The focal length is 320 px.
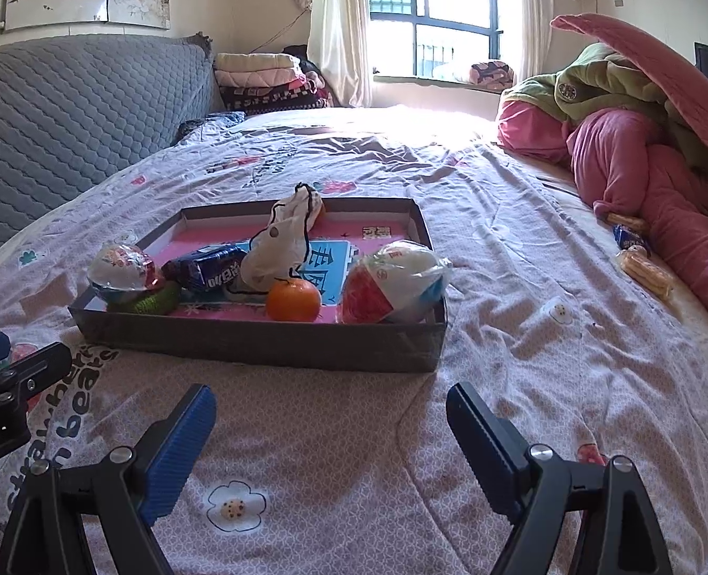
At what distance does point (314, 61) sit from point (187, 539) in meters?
2.824

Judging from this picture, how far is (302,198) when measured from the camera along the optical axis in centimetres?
23.9

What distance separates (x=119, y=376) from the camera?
17.9cm

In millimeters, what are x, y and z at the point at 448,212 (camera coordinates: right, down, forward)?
(125, -98, 404)

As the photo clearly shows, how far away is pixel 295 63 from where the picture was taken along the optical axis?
62.44 inches

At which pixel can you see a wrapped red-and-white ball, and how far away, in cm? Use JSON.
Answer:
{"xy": [394, 283], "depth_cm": 17.5}

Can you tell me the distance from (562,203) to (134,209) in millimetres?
747

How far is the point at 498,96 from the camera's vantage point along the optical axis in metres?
2.350

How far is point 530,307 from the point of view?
24.2 centimetres

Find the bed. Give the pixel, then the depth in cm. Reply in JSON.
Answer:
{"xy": [520, 299], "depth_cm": 24.5}

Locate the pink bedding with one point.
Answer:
(652, 173)

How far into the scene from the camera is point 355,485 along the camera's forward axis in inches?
5.33

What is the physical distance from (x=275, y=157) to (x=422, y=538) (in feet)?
2.197

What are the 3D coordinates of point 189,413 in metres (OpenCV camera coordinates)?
(-0.052, 0.040, 0.087)

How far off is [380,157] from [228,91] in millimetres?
1545

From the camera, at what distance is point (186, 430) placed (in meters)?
0.082

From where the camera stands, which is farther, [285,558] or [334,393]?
[334,393]

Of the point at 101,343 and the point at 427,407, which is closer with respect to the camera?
the point at 427,407

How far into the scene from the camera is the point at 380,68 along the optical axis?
2654 mm

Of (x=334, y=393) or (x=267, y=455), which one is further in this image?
(x=334, y=393)
